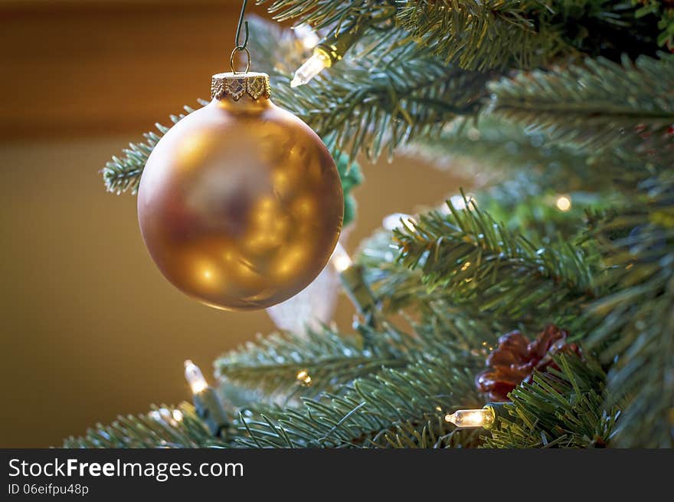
As for the gold christmas ornament ball near column 241, row 199 and the red pine cone near column 521, row 360, the farther away is the red pine cone.
As for point column 237, row 284 and point column 561, row 31, the farther away is point column 561, row 31.
The picture puts the decorative gold crown on ornament near column 240, row 85 at a depth of 368 millimeters.
Looking through the camera, point column 533, row 96 is about 396 millimeters away.
In this image, the depth of the lit light bulb near column 472, row 418 is roughly 388 millimeters.
The estimated distance from the lit light bulb near column 472, row 418 to point column 561, row 31 is 151 millimeters.
The depth of point column 223, row 91 is 371 millimeters.
